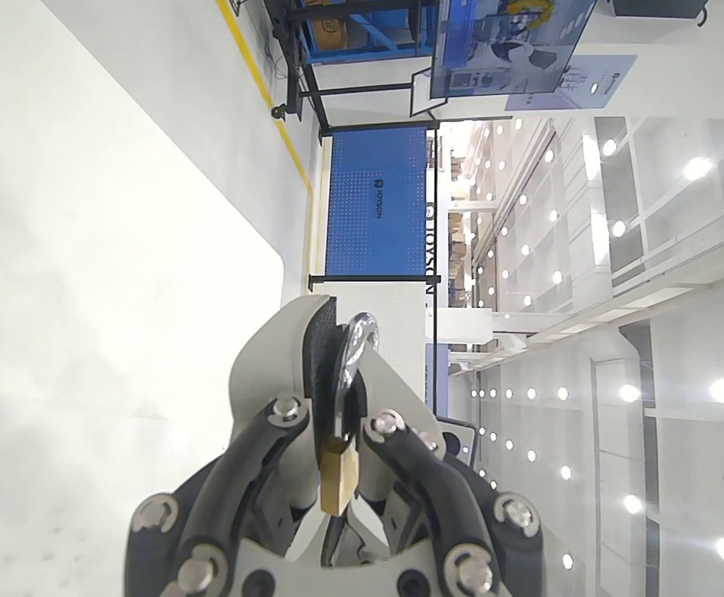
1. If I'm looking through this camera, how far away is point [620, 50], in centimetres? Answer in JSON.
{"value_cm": 275.1}
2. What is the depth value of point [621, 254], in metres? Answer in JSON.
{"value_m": 5.536}
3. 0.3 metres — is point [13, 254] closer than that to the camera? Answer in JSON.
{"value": true}
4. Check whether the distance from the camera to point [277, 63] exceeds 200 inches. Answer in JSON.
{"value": false}
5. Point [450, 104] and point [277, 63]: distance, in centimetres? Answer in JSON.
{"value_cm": 148.4}
